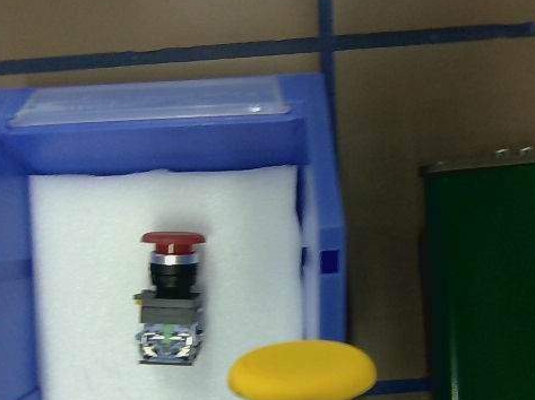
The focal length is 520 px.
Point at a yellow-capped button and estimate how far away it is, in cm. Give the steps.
Position in the image: (299, 379)
Edges: (234, 390), (375, 367)
Span in pixels = √((375 − 234)² + (390 − 367)²) = 143 px
Actual span ≈ 3.9 cm
Distance from the camera = focal length × actual span ÷ span in pixels = 520 × 3.9 ÷ 143 = 14.2 cm
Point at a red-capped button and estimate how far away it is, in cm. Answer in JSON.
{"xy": [169, 242], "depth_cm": 30.0}
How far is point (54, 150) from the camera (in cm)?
31.3
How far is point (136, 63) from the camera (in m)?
0.36
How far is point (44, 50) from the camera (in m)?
0.36
